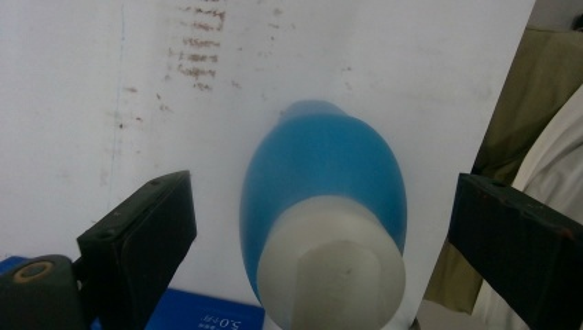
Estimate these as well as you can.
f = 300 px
Check whether the camera can see a blue spray bottle. Write 1 for yes and 0 for no. -> 1
Let me know the depth of the surface at (516, 24). [cm] Roughly is fine. -> 22
